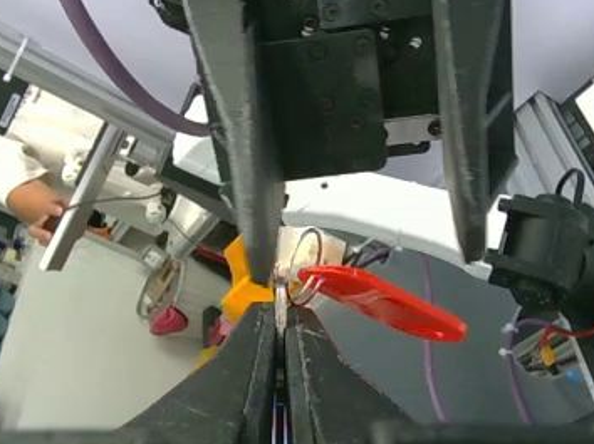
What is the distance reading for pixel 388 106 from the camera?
9.38 inches

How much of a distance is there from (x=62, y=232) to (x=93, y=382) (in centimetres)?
180.9

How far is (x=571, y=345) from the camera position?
2.042ft

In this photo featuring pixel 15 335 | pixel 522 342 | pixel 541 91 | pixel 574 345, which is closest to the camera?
pixel 574 345

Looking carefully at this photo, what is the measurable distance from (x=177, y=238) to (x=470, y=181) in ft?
4.775

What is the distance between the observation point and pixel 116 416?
2.552 meters

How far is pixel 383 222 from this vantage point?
1.859 ft

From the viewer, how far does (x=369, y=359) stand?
86.4cm

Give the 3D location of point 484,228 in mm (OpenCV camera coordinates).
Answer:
(46, 2, 163)

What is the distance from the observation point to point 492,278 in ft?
1.866

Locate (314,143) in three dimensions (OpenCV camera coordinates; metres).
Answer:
(0.006, -0.028, 0.237)

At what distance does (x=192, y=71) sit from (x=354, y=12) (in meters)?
0.570

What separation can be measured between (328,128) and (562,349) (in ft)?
1.594

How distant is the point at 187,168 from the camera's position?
0.556 metres

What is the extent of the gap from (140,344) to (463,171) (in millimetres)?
2820

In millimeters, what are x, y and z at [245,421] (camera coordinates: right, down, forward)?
(-6, 25, 82)

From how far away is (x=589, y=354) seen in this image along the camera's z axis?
602 millimetres

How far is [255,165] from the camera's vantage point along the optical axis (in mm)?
176

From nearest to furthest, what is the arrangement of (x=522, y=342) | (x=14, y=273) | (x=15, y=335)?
1. (x=522, y=342)
2. (x=15, y=335)
3. (x=14, y=273)

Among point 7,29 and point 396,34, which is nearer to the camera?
point 396,34

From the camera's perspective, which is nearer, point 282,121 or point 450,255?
point 282,121

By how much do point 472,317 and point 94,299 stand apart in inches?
93.74

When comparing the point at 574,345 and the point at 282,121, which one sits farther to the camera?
the point at 574,345
